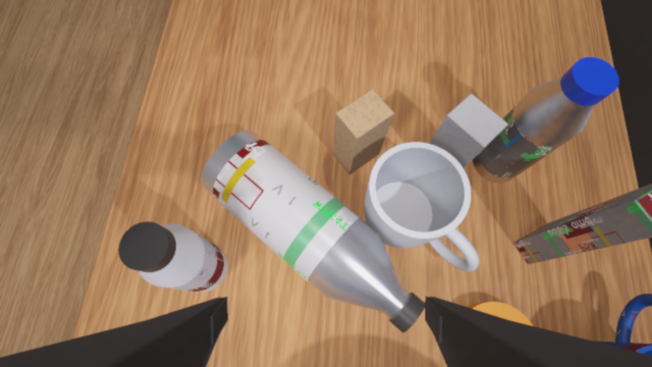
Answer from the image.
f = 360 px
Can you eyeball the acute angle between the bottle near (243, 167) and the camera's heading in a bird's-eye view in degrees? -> 52
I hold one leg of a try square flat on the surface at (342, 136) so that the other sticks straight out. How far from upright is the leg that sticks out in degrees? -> 90
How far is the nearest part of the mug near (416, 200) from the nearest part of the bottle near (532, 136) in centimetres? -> 5.3
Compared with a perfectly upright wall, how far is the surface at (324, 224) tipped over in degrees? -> 82
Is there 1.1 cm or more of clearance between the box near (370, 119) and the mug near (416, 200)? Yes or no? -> Yes
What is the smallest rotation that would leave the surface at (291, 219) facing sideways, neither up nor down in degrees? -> 75
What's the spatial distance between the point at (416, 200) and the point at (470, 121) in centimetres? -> 10.1
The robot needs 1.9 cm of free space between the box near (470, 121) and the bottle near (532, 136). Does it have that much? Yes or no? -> No
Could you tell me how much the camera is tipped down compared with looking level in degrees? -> 71
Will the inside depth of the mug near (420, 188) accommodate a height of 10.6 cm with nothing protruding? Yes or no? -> No
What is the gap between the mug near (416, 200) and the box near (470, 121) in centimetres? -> 1.3
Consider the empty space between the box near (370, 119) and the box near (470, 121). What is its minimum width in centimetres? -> 4.0
